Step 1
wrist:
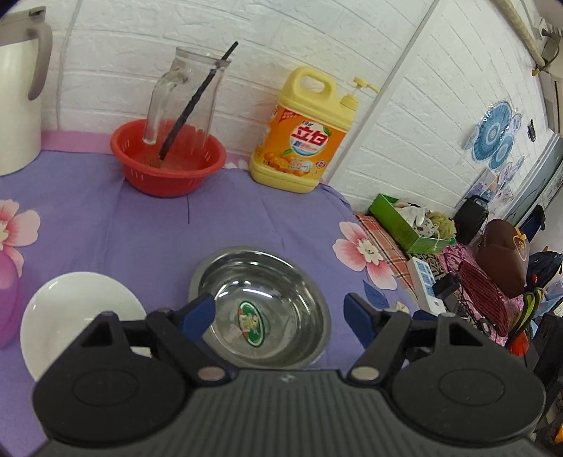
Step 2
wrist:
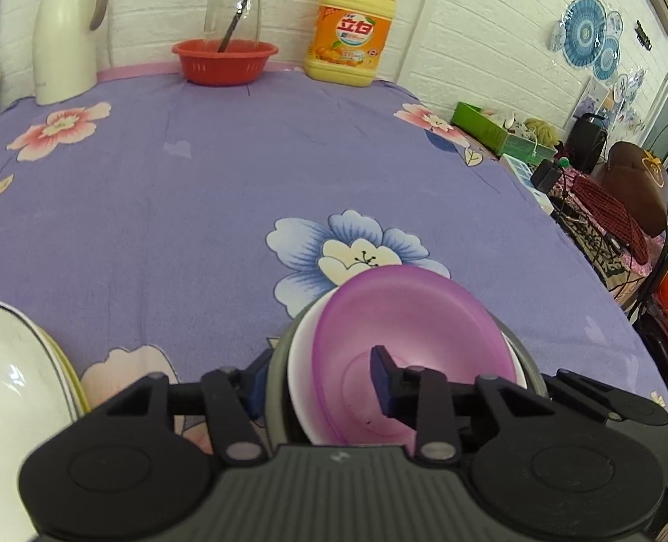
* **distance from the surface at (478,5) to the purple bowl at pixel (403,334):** 90.3 centimeters
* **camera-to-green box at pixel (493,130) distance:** 74.3 centimeters
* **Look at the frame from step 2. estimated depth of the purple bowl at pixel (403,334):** 16.9 centimeters
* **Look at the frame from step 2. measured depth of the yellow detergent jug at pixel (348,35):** 50.9 centimeters
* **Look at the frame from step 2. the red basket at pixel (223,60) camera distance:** 41.3 centimeters
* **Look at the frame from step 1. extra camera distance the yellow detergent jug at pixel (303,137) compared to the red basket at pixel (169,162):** 9.7 centimeters
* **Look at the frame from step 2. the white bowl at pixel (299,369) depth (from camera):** 12.2 centimeters
